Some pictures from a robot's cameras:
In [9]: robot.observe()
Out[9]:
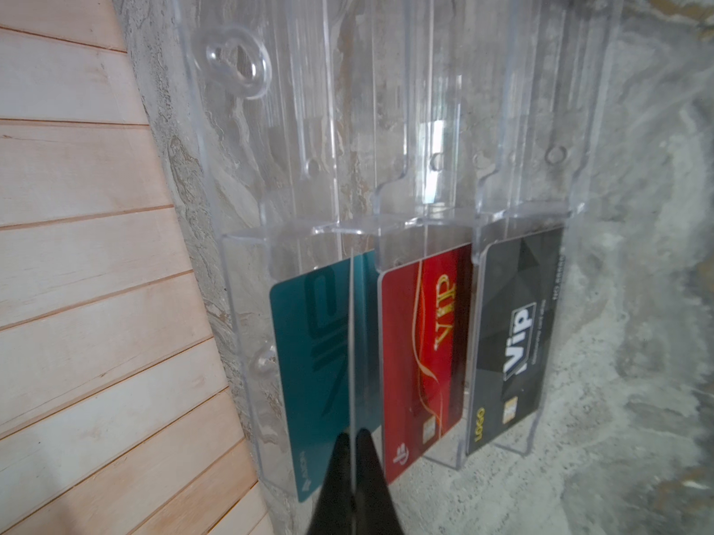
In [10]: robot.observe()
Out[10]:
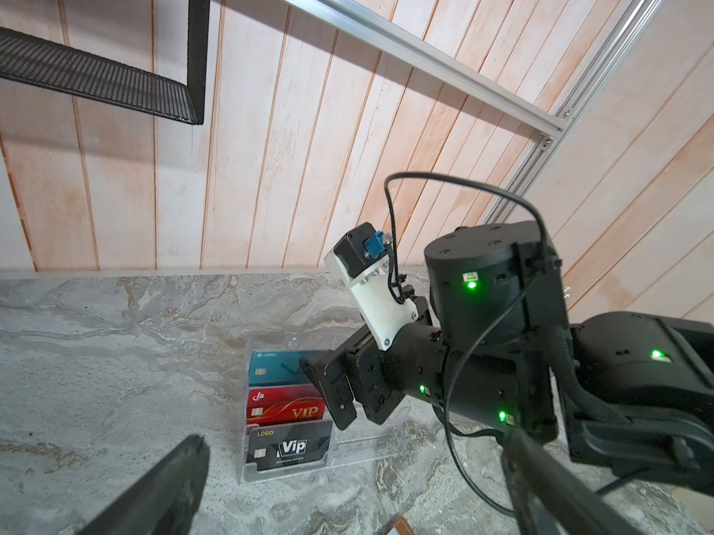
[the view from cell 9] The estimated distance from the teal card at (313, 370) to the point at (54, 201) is 29.9 cm.
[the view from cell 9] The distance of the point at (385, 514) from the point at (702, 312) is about 13.7 cm.
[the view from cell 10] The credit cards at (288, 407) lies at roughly 31.2 cm from the camera.
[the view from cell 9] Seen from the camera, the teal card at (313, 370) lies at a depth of 10.6 cm.
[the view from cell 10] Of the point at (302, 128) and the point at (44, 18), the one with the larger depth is the point at (302, 128).
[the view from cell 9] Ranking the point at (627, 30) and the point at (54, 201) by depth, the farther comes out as the point at (54, 201).
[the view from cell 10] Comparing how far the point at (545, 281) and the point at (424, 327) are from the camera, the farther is the point at (424, 327).
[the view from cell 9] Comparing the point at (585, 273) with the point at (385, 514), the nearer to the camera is the point at (385, 514).
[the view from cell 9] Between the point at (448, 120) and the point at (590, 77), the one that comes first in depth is the point at (590, 77).
